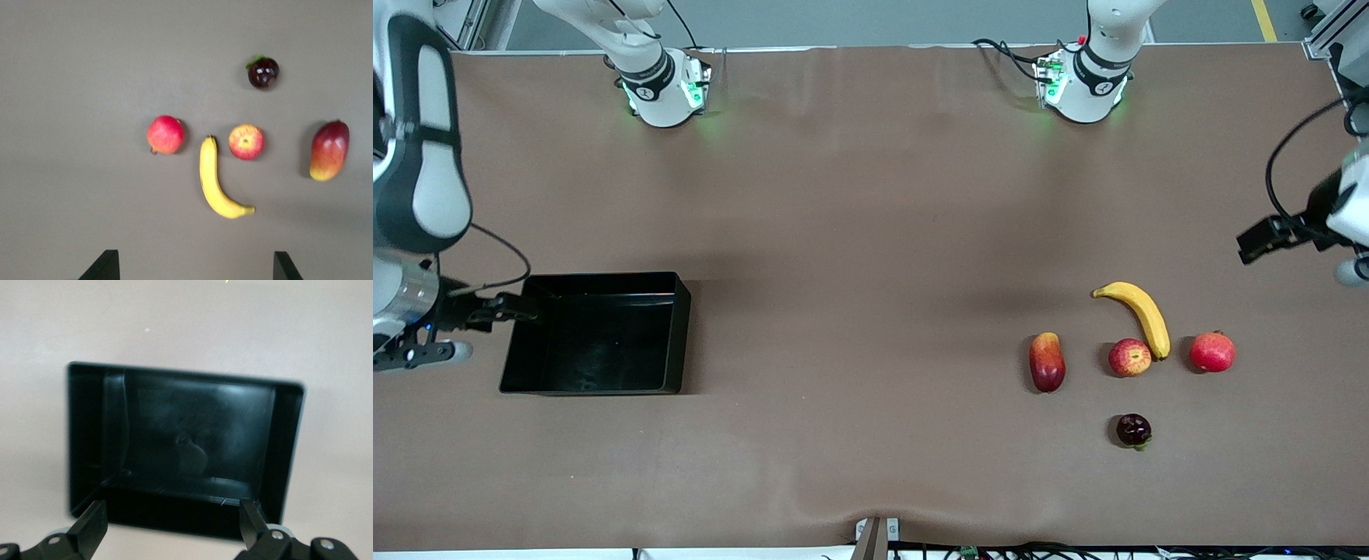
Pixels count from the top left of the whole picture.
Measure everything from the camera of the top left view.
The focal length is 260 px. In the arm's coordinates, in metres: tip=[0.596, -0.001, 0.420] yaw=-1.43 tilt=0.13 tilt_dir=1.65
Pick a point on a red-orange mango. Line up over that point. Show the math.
Red-orange mango: pixel (329, 150)
Where the gripper would land: (233, 177)
Gap right in the image ≈ 0.186 m
Gap up in the image ≈ 0.060 m
Image right, in the arm's axes = (cos(yaw), sin(yaw)) = (cos(-1.43), sin(-1.43)) = (0.140, -0.990)
Image up, in the arm's axes = (-sin(yaw), cos(yaw)) = (0.990, 0.140)
Move = gap right × image right + gap up × image up = 0.186 × (0.140, -0.990) + 0.060 × (0.990, 0.140) = (0.085, -0.176) m
New position = tip + move = (0.596, -0.001) + (0.085, -0.176) = (0.681, -0.177) m
Distance to move = √(0.085² + (-0.176)²) = 0.195 m
Lined up before moving (within 0.02 m)? 0.195 ≥ 0.02, so no
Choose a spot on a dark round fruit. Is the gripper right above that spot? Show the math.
Dark round fruit: pixel (263, 72)
Where the gripper would land: (233, 177)
Gap right in the image ≈ 0.061 m
Gap up in the image ≈ 0.210 m
Image right, in the arm's axes = (cos(yaw), sin(yaw)) = (cos(-1.43), sin(-1.43)) = (0.140, -0.990)
Image up, in the arm's axes = (-sin(yaw), cos(yaw)) = (0.990, 0.140)
Move = gap right × image right + gap up × image up = 0.061 × (0.140, -0.990) + 0.210 × (0.990, 0.140) = (0.216, -0.031) m
New position = tip + move = (0.596, -0.001) + (0.216, -0.031) = (0.812, -0.032) m
Distance to move = √(0.216² + (-0.031)²) = 0.218 m
Lined up (within 0.02 m)? 0.218 ≥ 0.02, so no
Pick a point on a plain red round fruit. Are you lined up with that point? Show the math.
Plain red round fruit: pixel (166, 133)
Where the gripper would land: (233, 177)
Gap right in the image ≈ -0.129 m
Gap up in the image ≈ 0.098 m
Image right, in the arm's axes = (cos(yaw), sin(yaw)) = (cos(-1.43), sin(-1.43)) = (0.140, -0.990)
Image up, in the arm's axes = (-sin(yaw), cos(yaw)) = (0.990, 0.140)
Move = gap right × image right + gap up × image up = -0.129 × (0.140, -0.990) + 0.098 × (0.990, 0.140) = (0.079, 0.141) m
New position = tip + move = (0.596, -0.001) + (0.079, 0.141) = (0.675, 0.140) m
Distance to move = √(0.079² + 0.141²) = 0.162 m
Lined up (within 0.02 m)? 0.162 ≥ 0.02, so no
